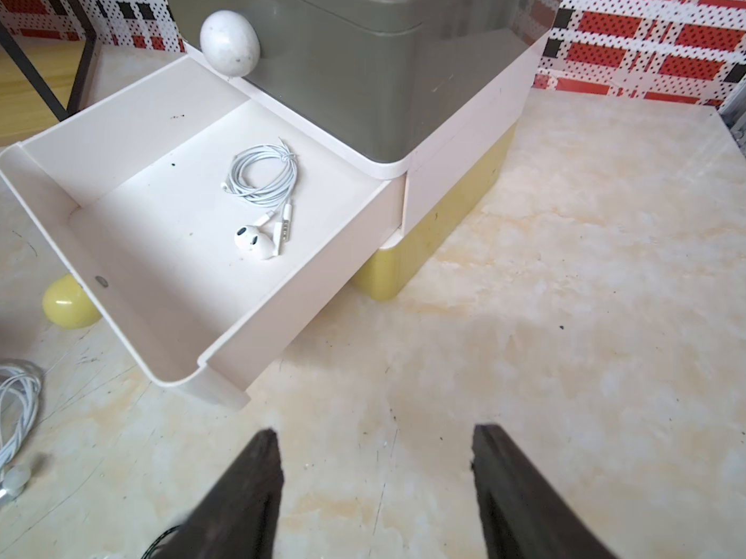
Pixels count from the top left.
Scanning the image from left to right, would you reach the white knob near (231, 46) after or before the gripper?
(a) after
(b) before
(b)
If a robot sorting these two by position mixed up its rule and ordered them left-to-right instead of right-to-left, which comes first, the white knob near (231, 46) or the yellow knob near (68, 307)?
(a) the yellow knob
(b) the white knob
(a)
